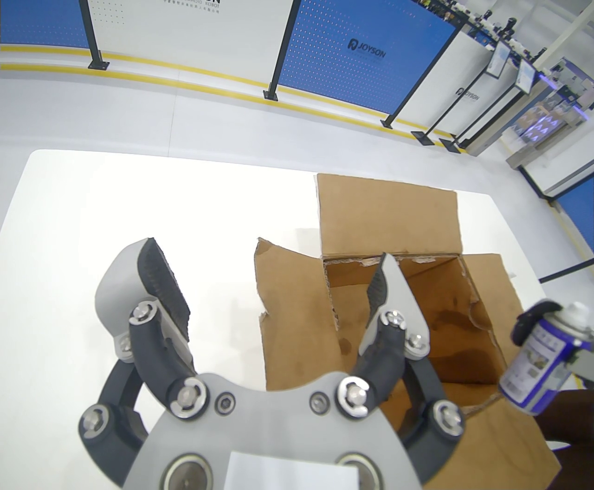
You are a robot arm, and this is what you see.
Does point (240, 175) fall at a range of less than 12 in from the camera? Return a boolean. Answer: false
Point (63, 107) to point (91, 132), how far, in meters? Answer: 0.332 m
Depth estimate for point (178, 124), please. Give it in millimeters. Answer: 1633 mm
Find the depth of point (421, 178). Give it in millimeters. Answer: 2379 mm
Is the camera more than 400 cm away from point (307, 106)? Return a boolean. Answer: false
